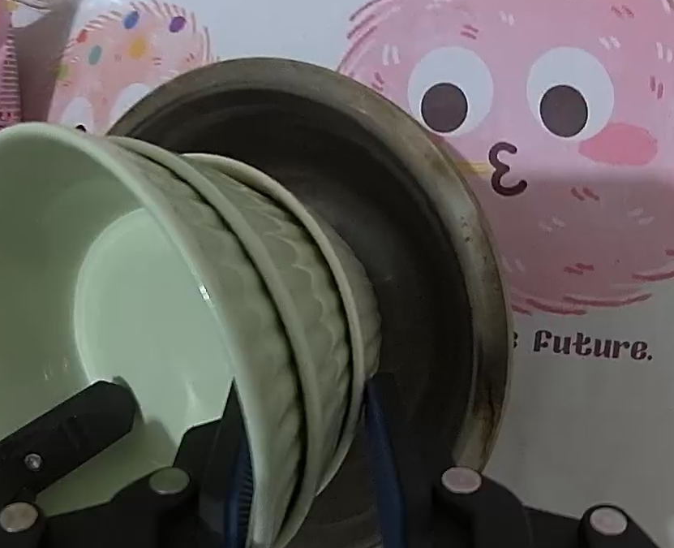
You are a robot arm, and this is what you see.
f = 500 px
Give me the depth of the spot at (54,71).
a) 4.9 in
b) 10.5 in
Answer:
b
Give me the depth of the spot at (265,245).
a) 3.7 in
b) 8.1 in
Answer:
a
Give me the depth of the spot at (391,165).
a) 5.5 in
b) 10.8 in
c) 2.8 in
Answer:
a
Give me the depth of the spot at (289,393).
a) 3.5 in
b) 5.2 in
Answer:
a
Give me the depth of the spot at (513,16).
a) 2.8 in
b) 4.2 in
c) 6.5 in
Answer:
c
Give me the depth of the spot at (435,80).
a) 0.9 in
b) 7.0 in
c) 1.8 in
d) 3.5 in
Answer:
b
